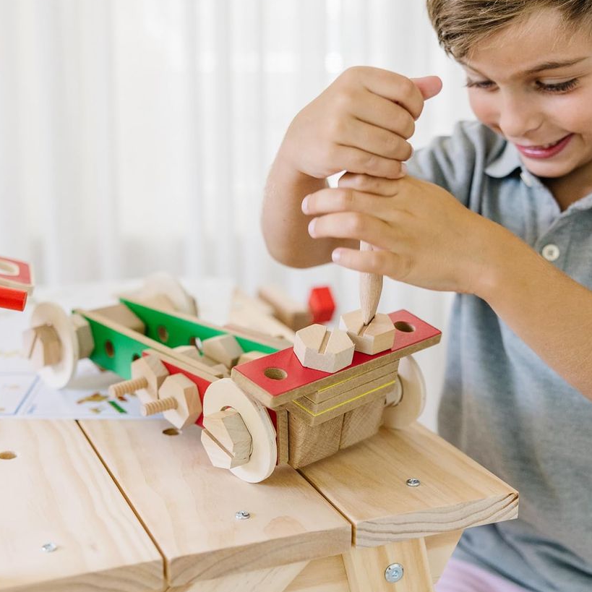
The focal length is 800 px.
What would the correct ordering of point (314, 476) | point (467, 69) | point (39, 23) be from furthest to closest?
point (39, 23) > point (467, 69) > point (314, 476)

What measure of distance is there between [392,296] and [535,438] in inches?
39.4

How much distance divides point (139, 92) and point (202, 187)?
0.22 meters

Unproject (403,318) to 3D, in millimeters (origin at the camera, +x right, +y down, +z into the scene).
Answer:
(84, 18, 630)

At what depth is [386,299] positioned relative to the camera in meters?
1.82

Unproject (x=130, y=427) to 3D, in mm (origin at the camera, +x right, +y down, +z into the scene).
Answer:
(-132, 105, 637)

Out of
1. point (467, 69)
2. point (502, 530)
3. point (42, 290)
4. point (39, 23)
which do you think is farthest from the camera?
point (39, 23)

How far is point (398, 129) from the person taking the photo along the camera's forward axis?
1.87 ft

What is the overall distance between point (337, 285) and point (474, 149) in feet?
3.09

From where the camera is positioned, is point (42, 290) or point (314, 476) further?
point (42, 290)

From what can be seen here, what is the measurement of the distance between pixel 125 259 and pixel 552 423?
3.54 feet

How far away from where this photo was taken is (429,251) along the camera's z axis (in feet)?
1.89

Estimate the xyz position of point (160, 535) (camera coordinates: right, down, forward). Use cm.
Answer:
(-8, 14, 47)

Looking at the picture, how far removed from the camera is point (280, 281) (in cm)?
178

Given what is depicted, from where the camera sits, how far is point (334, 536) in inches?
19.4

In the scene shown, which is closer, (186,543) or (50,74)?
(186,543)

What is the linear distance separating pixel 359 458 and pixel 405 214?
0.59 feet

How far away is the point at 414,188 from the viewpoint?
584 millimetres

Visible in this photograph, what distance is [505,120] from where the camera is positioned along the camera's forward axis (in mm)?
712

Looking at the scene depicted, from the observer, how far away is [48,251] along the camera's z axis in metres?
1.60

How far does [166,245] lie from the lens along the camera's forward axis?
1.69 metres

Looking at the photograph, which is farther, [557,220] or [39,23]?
[39,23]

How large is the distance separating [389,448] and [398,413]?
1.2 inches
